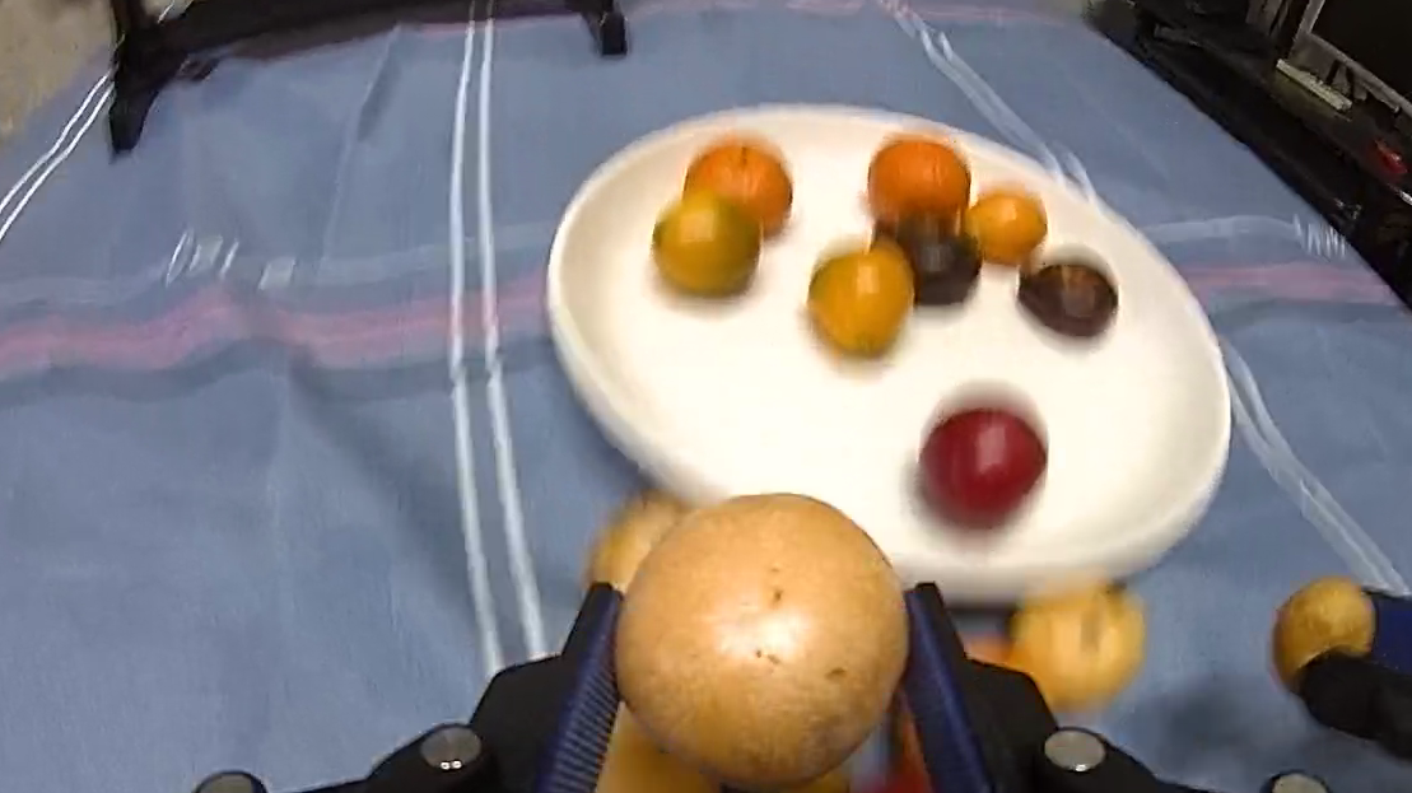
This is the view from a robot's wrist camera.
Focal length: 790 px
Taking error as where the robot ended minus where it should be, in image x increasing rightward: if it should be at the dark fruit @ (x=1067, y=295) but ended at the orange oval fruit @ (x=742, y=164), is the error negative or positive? negative
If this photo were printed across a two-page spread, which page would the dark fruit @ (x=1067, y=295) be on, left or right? right
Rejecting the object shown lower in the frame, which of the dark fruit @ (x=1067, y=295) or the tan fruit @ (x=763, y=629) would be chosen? the dark fruit
